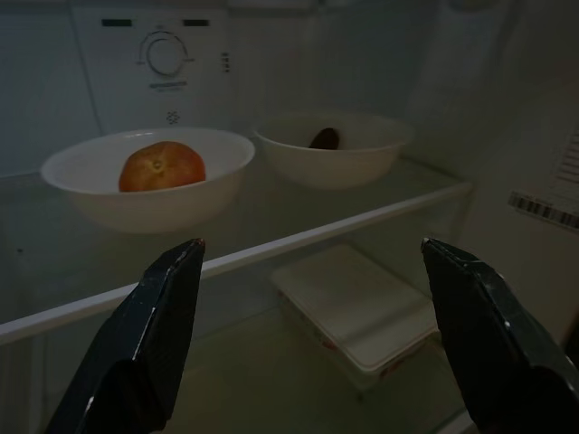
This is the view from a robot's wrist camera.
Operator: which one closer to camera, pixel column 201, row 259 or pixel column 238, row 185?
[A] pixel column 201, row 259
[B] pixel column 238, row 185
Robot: [A]
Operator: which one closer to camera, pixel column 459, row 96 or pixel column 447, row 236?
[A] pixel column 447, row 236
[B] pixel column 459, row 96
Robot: [B]
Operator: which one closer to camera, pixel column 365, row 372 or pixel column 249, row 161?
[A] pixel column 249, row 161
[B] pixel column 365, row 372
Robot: [A]
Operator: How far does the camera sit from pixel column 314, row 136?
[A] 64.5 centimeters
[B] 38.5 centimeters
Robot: [B]
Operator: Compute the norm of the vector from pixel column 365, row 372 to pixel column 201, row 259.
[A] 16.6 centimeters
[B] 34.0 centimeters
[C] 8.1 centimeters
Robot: [B]
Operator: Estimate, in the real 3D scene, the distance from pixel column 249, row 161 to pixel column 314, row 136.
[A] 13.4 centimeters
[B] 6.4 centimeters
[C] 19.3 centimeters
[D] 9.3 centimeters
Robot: [A]
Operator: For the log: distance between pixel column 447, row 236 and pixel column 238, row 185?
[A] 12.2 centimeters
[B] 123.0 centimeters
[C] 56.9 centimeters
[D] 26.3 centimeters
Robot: [D]
